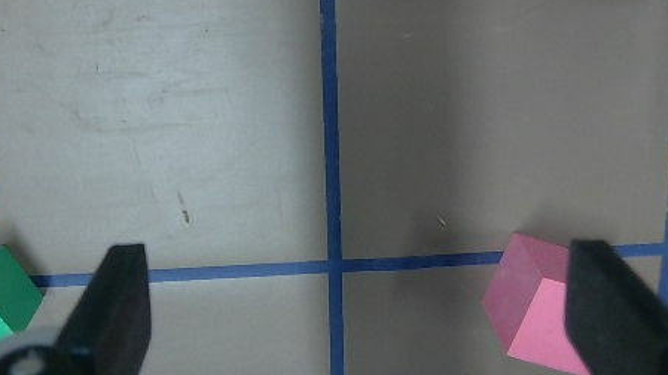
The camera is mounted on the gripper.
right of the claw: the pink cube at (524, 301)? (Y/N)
Y
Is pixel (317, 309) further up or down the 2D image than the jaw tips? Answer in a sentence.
Pixel (317, 309) is further down in the 2D image.
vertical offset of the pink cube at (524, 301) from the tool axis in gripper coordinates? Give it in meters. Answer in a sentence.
The up/down move of the end effector in its own frame that lines it up with the pink cube at (524, 301) is 0.156 meters down.
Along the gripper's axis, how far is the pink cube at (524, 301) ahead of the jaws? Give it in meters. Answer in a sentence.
Depth-wise, along the approach, the pink cube at (524, 301) lies in front of the fingers by 0.264 meters.
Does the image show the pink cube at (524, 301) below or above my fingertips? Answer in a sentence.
In the image, the pink cube at (524, 301) is below the fingertips.
